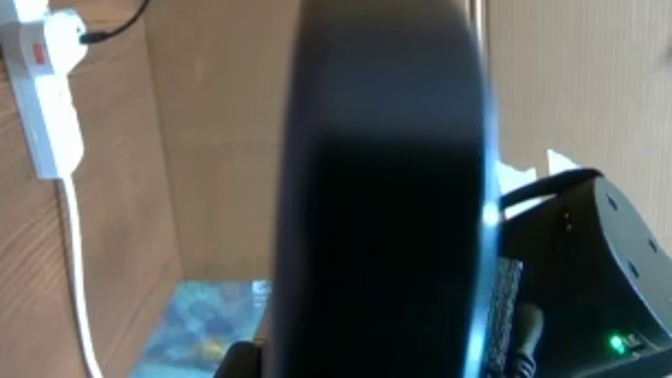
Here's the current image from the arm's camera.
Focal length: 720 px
Give the range difference of the point at (659, 194) relative to the point at (238, 365).
around 91.6 cm
Of the point at (113, 346) and the point at (157, 117), is the latter farther from the camera? Write 1 for yes and 0 for no.
1
Which of the point at (205, 154) or the point at (550, 264) is the shorter distance from the camera?
the point at (550, 264)
The point at (611, 249) — depth?
around 22.3 cm
Please give distance of the point at (238, 365) from the point at (205, 154).
around 94.4 cm
